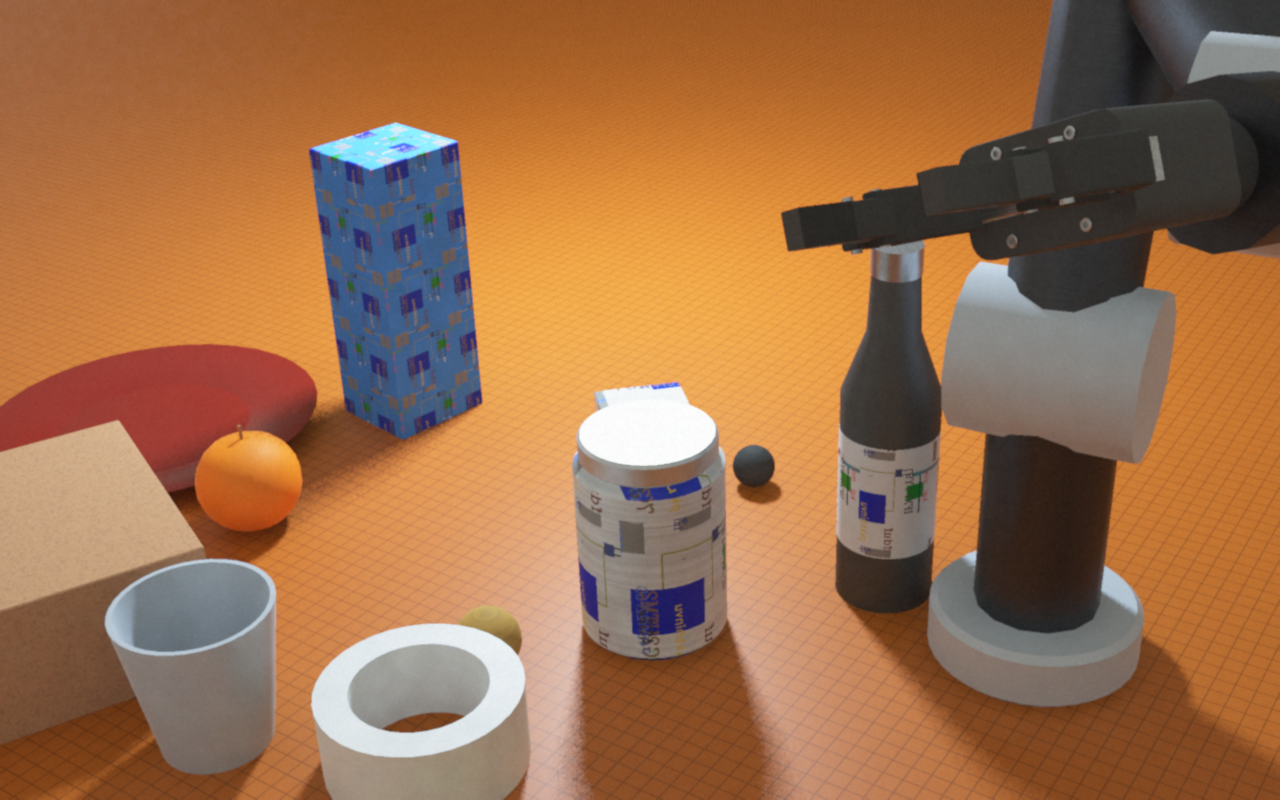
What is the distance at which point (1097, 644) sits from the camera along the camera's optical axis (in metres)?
0.849

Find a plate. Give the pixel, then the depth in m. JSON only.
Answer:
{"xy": [167, 402], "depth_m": 1.224}

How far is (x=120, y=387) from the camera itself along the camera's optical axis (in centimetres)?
124.6

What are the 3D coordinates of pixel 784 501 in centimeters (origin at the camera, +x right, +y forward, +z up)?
(10.0, 106.3, -7.0)

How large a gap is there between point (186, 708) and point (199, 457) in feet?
1.214

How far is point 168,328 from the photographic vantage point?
4.471 ft

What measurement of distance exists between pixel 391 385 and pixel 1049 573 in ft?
1.709

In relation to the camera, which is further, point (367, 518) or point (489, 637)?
point (367, 518)

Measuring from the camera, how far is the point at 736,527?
1035mm

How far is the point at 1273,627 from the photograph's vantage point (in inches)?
36.01

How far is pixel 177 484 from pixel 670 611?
1.327 feet

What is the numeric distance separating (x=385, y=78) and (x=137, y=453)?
46.67 inches

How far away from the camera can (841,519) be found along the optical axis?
0.934m

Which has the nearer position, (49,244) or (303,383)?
(303,383)

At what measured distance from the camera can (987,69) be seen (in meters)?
2.002

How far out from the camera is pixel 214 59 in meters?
2.195

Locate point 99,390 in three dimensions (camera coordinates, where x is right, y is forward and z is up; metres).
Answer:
(-0.437, 1.240, 0.008)

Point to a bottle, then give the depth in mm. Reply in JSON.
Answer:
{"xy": [889, 446], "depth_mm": 888}
